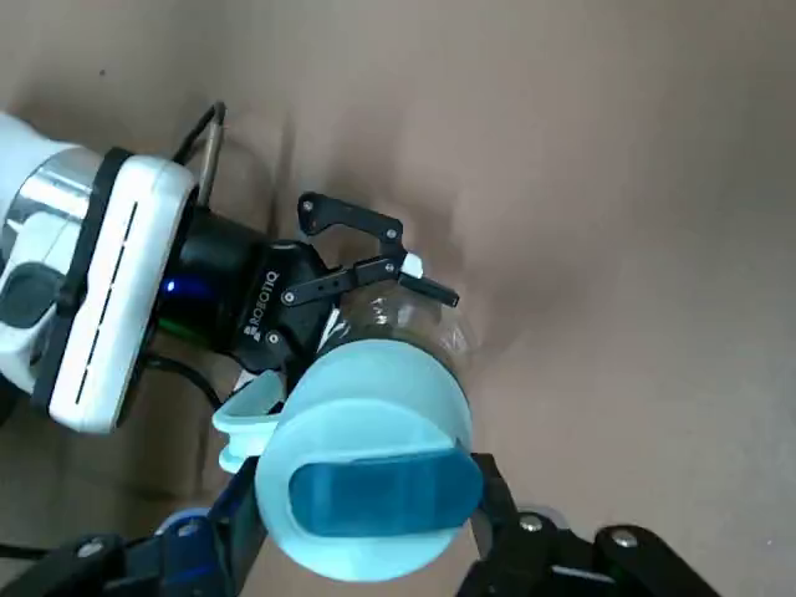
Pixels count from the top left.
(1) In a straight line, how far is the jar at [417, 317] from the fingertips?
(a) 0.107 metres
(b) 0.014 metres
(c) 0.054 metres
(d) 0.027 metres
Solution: (a) 0.107 metres
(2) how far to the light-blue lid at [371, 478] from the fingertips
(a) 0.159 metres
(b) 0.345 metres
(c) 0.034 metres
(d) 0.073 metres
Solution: (c) 0.034 metres
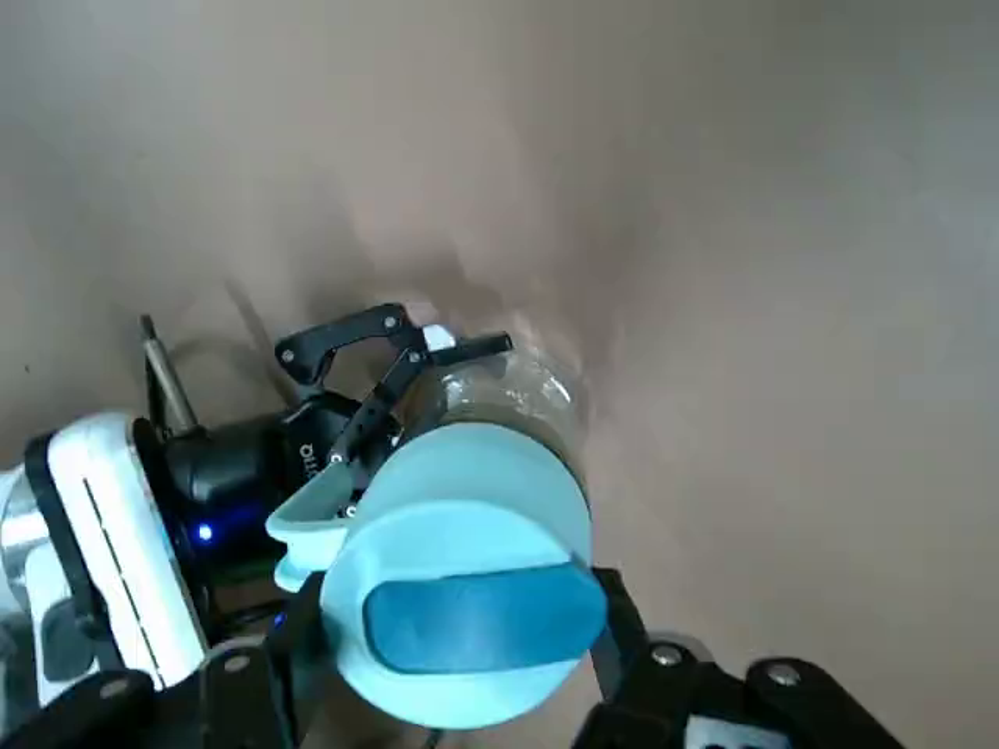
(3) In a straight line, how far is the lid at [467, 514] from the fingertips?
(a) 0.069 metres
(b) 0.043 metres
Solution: (b) 0.043 metres
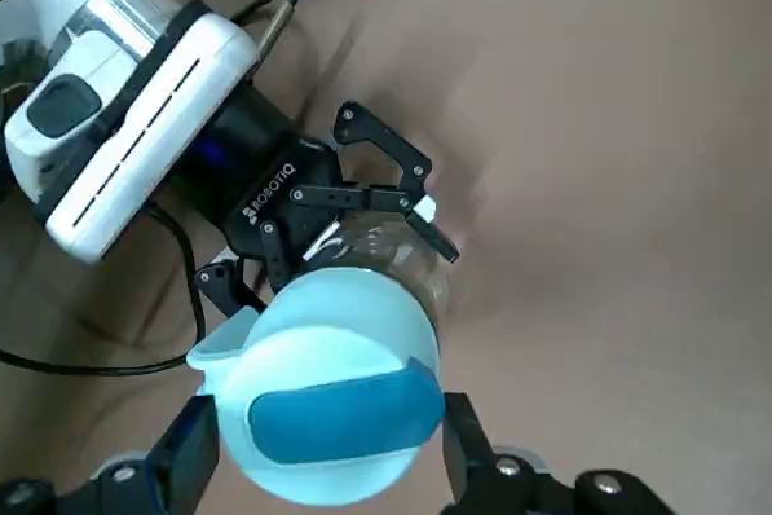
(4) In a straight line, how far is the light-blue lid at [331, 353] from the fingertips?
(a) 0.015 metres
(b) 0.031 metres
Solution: (b) 0.031 metres
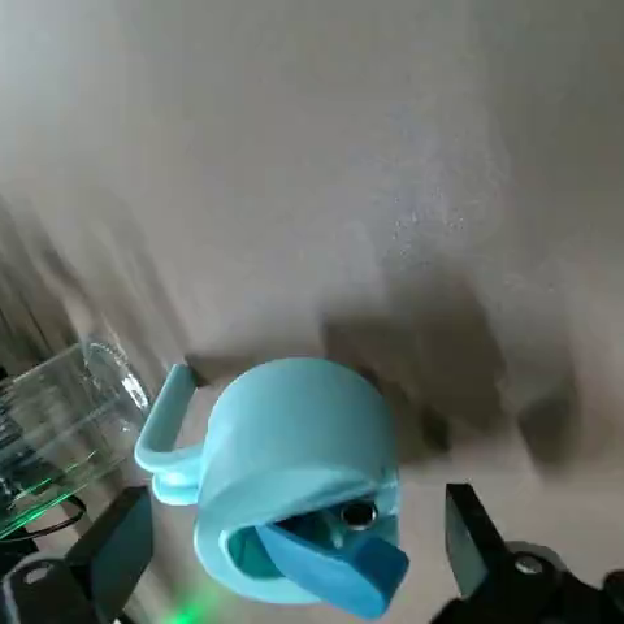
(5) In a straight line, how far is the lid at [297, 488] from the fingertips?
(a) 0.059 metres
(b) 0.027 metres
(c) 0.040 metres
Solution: (b) 0.027 metres
